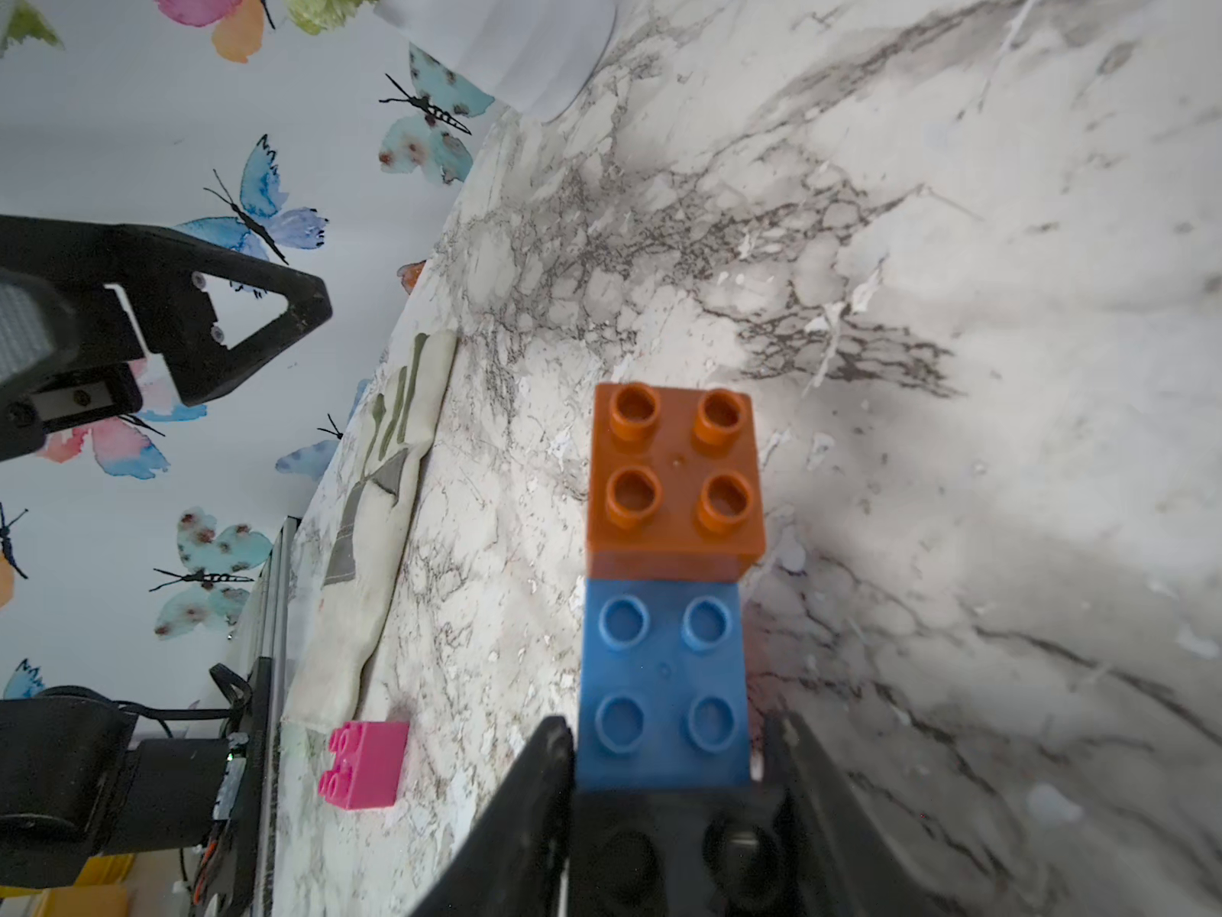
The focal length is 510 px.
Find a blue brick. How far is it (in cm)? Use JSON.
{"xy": [661, 704], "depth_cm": 7.4}
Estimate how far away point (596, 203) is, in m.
0.28
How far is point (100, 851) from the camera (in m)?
0.31
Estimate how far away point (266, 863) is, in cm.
30.9
